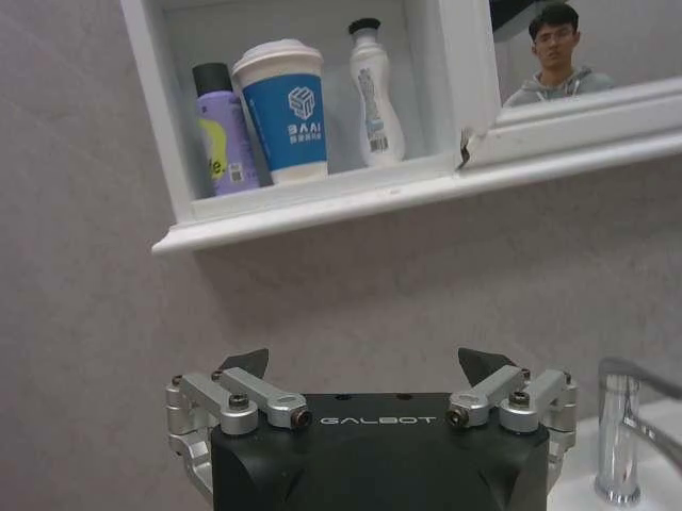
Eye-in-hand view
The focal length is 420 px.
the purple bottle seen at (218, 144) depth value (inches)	15.6
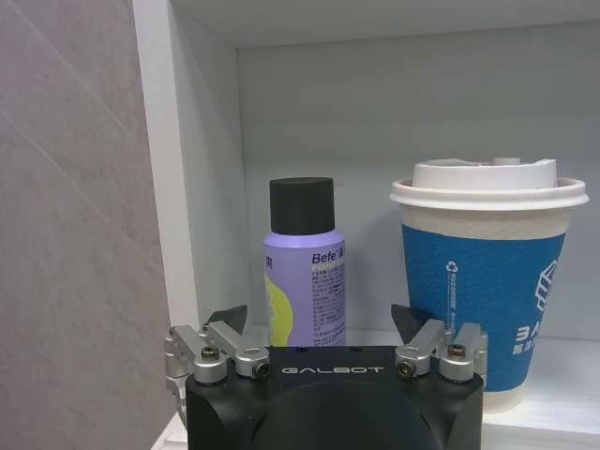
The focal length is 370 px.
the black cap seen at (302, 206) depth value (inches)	7.2
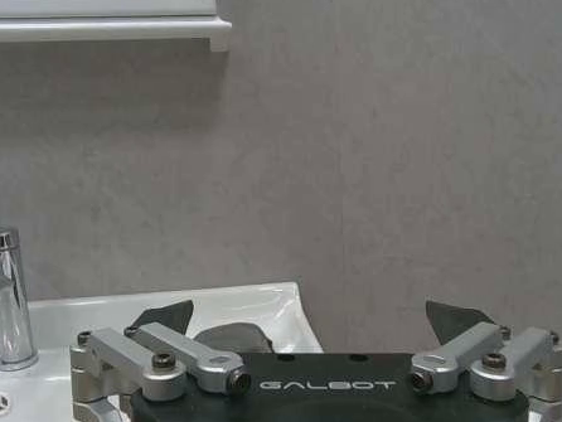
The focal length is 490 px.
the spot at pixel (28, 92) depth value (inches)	28.4
